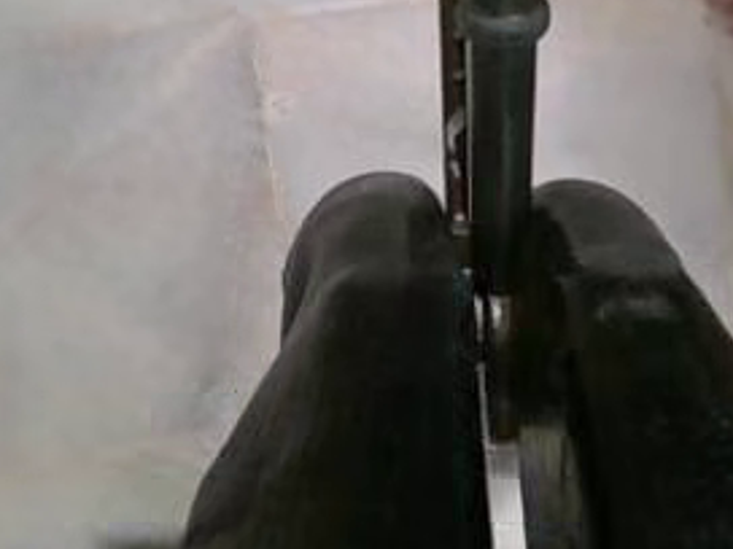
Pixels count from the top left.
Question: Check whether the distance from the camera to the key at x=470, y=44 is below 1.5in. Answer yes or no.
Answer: No.

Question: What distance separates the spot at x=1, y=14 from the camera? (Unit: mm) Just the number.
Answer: 635

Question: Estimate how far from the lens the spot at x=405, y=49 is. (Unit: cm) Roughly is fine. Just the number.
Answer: 63

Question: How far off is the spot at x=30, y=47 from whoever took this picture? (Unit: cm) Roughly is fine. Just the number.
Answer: 63

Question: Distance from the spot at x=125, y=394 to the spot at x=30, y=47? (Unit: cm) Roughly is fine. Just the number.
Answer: 21

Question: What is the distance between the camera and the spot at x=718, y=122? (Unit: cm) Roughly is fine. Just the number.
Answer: 66

